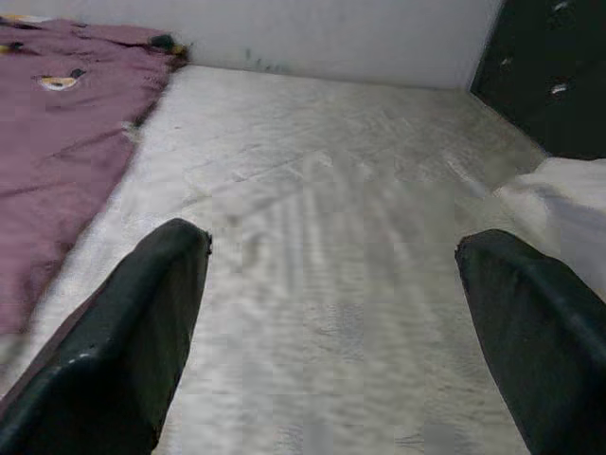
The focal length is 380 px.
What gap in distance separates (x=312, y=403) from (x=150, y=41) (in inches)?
47.16

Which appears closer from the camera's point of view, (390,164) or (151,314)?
(151,314)

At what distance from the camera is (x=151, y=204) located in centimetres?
70.4

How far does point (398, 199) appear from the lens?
82.7cm

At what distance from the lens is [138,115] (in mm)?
935

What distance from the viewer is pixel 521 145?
1.159 meters

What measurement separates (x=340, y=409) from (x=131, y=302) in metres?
0.440

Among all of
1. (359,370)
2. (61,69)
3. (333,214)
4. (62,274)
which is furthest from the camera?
(61,69)

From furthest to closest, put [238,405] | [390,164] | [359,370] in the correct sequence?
[390,164] → [359,370] → [238,405]

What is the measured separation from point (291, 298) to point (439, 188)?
50.0 cm

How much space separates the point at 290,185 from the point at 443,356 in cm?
45.0

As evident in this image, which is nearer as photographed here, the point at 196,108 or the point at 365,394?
the point at 365,394

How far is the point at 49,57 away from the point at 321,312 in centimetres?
111.1

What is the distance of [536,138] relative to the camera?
116.3 cm

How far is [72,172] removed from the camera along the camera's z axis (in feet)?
2.331

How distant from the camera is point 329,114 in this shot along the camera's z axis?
45.41 inches

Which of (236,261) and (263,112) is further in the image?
(263,112)

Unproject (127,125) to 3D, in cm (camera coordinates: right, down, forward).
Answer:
(-40.6, -22.1, 87.2)

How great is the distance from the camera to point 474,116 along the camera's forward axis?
4.291 feet

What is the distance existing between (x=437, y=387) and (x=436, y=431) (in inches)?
2.26

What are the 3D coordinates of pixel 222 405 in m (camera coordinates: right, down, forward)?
(-0.093, 0.207, 0.433)

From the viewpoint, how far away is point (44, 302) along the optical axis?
51.0cm

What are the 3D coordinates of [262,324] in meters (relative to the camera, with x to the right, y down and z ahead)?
(-0.058, 0.140, 0.526)
